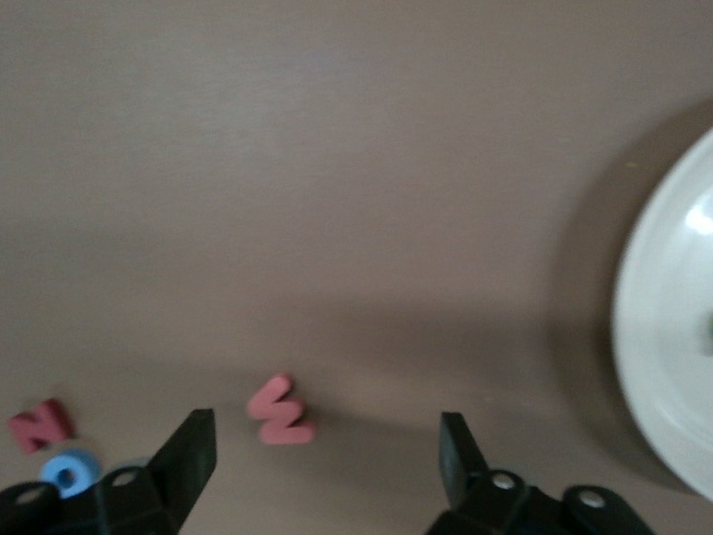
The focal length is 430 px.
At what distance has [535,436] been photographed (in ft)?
0.701

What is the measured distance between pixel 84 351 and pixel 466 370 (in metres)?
0.193

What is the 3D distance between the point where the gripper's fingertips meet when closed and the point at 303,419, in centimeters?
5.9

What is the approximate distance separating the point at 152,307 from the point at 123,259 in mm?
28

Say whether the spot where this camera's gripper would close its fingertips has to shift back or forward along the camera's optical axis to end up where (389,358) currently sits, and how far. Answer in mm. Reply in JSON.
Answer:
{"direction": "forward", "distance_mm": 49}

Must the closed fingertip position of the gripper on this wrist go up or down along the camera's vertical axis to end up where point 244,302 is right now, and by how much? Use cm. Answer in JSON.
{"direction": "up", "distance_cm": 4.3}

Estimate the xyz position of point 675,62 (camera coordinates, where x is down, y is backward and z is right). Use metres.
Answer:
(-0.094, -0.194, 0.144)

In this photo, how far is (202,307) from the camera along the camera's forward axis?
214 mm

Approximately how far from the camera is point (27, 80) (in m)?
0.206

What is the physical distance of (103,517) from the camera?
0.315 ft

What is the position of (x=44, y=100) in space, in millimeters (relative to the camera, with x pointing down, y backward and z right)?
(-81, -206, -152)

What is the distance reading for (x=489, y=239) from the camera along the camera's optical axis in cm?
20.5

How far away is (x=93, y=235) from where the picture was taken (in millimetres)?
212

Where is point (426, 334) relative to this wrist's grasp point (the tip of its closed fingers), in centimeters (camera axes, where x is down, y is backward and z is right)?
(-2.8, -4.7, 4.3)

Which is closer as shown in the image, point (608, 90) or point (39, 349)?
point (608, 90)

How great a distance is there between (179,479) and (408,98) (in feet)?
0.579

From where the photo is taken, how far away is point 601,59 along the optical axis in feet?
0.641

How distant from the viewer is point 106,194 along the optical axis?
8.26 inches

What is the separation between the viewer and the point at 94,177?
0.209 meters

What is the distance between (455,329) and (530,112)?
0.354 ft

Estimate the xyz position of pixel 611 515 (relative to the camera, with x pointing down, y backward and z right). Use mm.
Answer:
(54, -94, 55)

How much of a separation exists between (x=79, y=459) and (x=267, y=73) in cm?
21.4

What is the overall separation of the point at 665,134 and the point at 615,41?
4.8cm

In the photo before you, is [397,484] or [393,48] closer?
[393,48]
